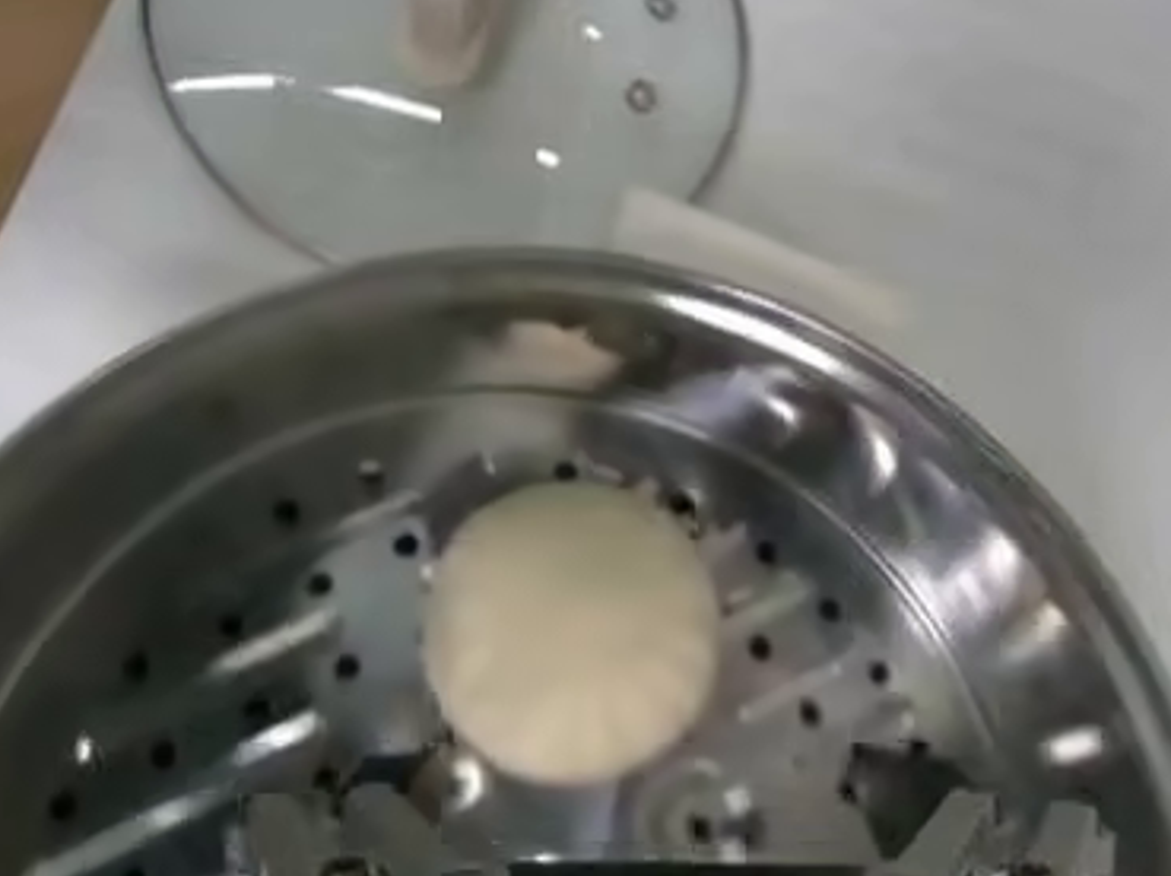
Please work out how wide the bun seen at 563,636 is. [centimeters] 7.1 centimeters
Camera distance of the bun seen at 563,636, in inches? 9.6 inches
